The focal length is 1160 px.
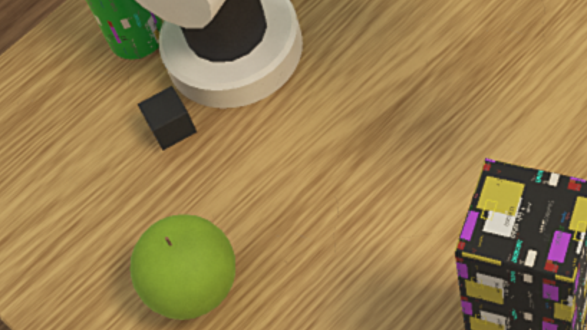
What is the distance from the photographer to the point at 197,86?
984 millimetres

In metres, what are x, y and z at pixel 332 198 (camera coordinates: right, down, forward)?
(0.031, 0.027, 0.941)

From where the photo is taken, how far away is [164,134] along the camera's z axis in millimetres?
977

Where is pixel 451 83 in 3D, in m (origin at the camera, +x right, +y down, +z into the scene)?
(0.133, -0.068, 0.978)

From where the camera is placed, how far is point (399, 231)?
35.99 inches

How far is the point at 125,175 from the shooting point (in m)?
0.988

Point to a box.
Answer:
(527, 274)

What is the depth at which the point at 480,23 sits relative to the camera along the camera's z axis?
1.005m

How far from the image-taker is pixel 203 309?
869mm

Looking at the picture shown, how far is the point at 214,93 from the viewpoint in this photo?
38.75 inches

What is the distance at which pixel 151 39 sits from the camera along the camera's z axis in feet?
3.394
